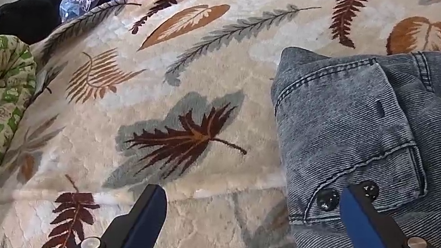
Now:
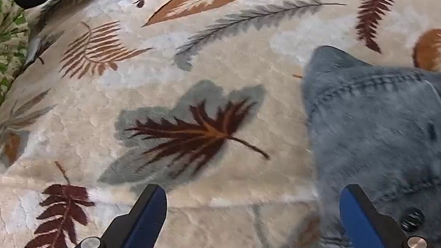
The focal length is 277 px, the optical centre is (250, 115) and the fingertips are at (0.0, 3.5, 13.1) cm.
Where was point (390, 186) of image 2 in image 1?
[344, 162]
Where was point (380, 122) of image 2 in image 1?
[332, 106]
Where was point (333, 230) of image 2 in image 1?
[295, 207]
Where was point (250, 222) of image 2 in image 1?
[230, 210]
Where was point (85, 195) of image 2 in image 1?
[92, 199]
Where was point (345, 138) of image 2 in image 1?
[301, 124]
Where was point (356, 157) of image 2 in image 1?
[310, 139]
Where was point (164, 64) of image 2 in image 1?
[156, 82]
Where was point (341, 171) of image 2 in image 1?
[298, 154]
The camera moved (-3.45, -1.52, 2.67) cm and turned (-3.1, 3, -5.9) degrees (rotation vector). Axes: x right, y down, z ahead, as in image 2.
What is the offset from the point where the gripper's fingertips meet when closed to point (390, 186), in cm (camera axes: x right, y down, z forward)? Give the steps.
In image 1: (344, 162)
Lens distortion: too large to triangulate
Depth by eye ≈ 14.1 cm
Right of the camera ≈ 8.0 cm
Down from the camera ≈ 4.1 cm
From the fingertips = (right, down, depth) - fingertips = (8.0, 4.1, 14.1) - (0.0, 3.5, 13.1) = (8.0, 0.6, 1.0) cm
Between the fingers? no
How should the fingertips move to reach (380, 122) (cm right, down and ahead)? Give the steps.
In image 1: (332, 106)
Lens distortion: too large to triangulate
Depth by eye ≈ 16.1 cm
Right of the camera ≈ 8.2 cm
Down from the camera ≈ 0.4 cm
From the fingertips = (right, down, depth) - fingertips = (8.2, 0.4, 16.1) - (0.0, 3.5, 13.1) = (8.2, -3.1, 3.0) cm
Between the fingers? no
